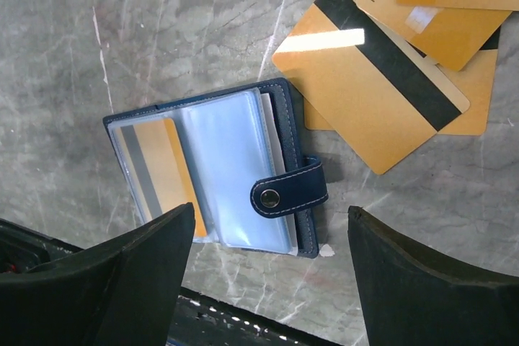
Operator: What's the camera's distance to the orange-gold card at (447, 32)? Report lengths in inches. Answer in JSON.
Robot: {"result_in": 5.0}
Operator: Does the end effector need a leftward or rightward shift to align with the orange-gold card at (447, 32)? Answer in JSON.
Robot: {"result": "right"}
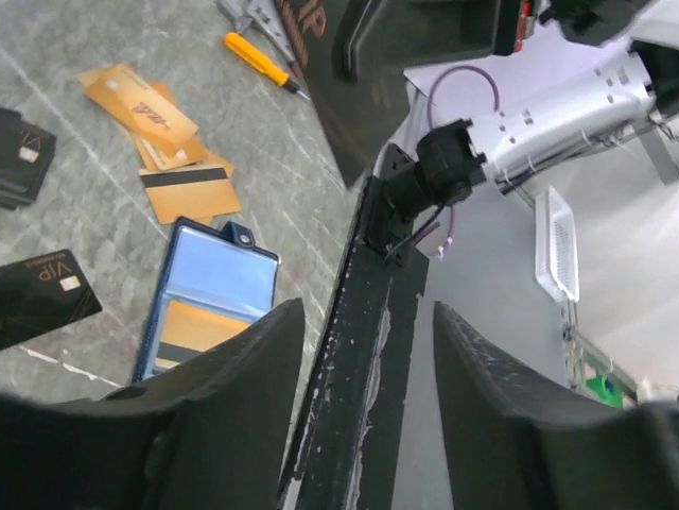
Operator: What's the camera's distance to the black card at (14, 302)? Report lengths in inches. Answer in JSON.
Robot: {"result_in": 12.0}
Operator: Does the end effector need a leftward or rightward shift to align with the black card at (14, 302)? Answer in JSON.
Robot: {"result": "left"}
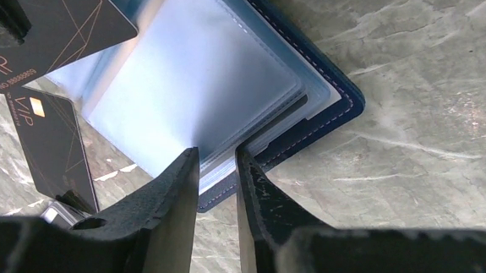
Operator: What's the camera's distance to the black VIP card at (40, 111)? Report lengths in inches. Answer in JSON.
Robot: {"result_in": 8.0}
Operator: Does the end effector need a leftward or rightward shift to align with the black VIP card at (40, 111)? Answer in JSON.
Robot: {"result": "left"}
